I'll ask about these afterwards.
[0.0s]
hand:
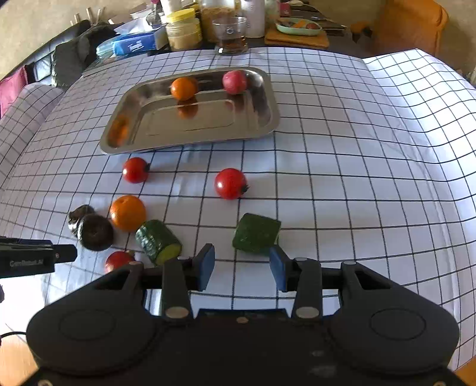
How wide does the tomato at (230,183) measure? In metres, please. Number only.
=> 0.03
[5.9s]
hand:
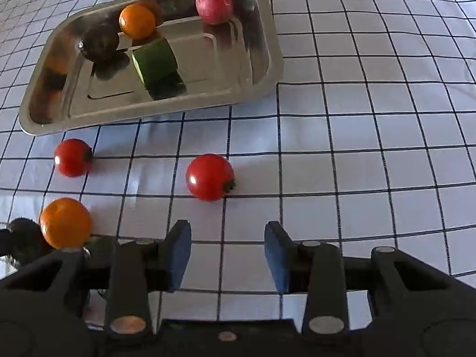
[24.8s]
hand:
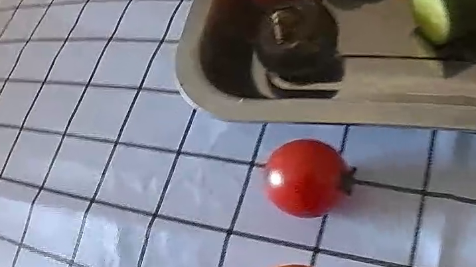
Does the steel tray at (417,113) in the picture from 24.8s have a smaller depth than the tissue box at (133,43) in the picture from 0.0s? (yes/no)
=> Yes
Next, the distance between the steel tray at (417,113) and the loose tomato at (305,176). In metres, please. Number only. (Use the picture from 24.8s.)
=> 0.05
